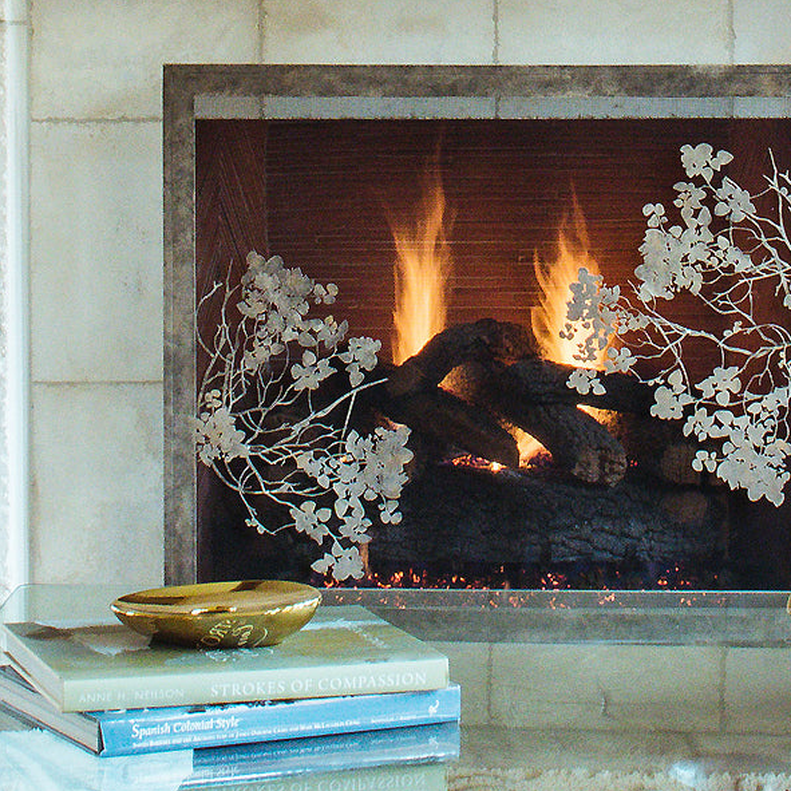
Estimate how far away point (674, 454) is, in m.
2.715
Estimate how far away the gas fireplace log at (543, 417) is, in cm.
271.5
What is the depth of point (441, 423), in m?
2.719
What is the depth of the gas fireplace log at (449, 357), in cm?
272.5
